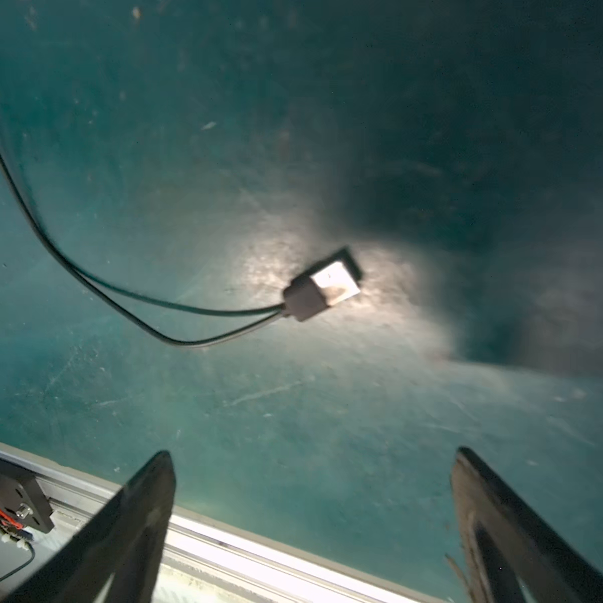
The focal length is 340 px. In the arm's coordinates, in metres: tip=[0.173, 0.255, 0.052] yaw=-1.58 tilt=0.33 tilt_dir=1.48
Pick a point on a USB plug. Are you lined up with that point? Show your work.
USB plug: pixel (318, 292)
Spot straight below the gripper: (343, 372)
Offset right in the image ≈ -0.009 m
Offset up in the image ≈ 0.034 m
Image right, in the arm's axes = (cos(yaw), sin(yaw)) = (cos(-1.58), sin(-1.58)) = (-0.009, -1.000)
Image up, in the arm's axes = (-sin(yaw), cos(yaw)) = (1.000, -0.009)
Move = offset right × image right + offset up × image up = -0.009 × (-0.009, -1.000) + 0.034 × (1.000, -0.009) = (0.034, 0.009) m
Target = tip + move = (0.173, 0.255) + (0.034, 0.009) = (0.207, 0.264) m
Length of the move = √(0.034² + 0.009²) = 0.035 m
Lined up (within 0.02 m)? 0.035 ≥ 0.02, so no
